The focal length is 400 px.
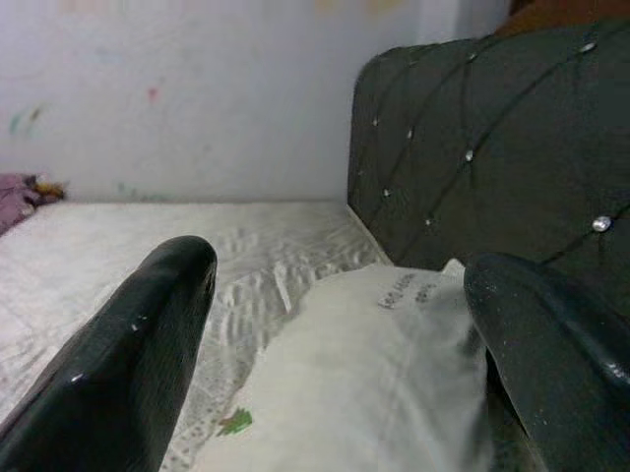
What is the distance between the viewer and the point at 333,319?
1.850 ft

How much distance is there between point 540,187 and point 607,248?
131 millimetres

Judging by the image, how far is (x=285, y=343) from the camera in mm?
538

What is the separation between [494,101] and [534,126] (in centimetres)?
11.6

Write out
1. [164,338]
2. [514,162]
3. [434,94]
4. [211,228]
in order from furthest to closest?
1. [211,228]
2. [434,94]
3. [514,162]
4. [164,338]

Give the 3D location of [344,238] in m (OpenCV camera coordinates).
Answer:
(0.072, 0.006, 1.211)

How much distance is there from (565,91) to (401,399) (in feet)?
1.460

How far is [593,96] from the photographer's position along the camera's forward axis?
483 mm

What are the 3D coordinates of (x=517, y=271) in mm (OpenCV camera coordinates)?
(41, 7, 84)

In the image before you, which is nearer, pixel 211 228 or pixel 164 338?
pixel 164 338

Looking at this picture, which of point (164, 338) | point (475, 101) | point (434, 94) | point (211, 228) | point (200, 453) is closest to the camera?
point (164, 338)

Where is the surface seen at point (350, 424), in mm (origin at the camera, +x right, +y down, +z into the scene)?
(31, 186, 397)

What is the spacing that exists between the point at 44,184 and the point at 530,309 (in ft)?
5.270

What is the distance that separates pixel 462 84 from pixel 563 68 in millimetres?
234

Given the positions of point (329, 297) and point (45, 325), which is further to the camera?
point (45, 325)

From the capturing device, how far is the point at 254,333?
780 mm

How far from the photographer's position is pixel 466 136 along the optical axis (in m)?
0.725

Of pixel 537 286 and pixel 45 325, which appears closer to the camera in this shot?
pixel 537 286

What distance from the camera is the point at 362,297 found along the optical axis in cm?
61.4

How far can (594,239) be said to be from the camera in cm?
46.4

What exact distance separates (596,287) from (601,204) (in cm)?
9.6

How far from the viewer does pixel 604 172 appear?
45.4 cm

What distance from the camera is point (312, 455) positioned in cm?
37.3
